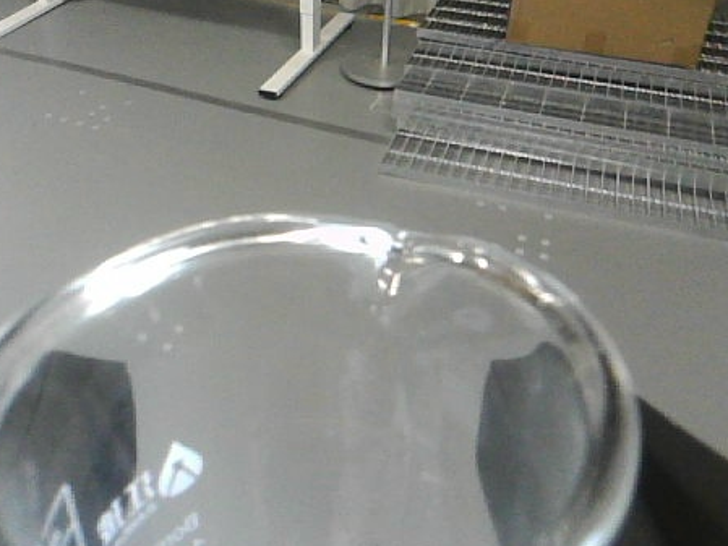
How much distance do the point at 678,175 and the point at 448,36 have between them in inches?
28.17

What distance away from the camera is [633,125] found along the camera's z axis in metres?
2.06

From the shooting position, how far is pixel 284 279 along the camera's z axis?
5.33 inches

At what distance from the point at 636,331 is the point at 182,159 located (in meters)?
1.17

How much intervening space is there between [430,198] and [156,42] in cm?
122.2

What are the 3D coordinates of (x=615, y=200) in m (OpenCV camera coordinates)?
(0.612, -0.181, 1.999)

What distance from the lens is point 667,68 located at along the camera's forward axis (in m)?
2.11

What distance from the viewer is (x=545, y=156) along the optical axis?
2083 millimetres

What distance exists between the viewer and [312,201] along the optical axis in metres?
1.93

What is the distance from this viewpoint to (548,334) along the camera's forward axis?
4.86 inches

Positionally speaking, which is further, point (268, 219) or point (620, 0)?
point (620, 0)

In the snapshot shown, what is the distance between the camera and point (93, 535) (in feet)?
0.38

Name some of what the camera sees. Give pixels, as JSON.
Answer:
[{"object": "small clear glass beaker", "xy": [282, 376]}]

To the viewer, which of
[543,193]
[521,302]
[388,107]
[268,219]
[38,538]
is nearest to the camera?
[38,538]

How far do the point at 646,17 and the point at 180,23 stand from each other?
154.9 cm

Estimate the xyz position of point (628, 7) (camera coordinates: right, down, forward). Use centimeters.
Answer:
(67.1, -67.9, 204.5)

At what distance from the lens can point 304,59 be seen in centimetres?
247.7

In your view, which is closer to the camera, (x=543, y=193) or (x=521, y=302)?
(x=521, y=302)
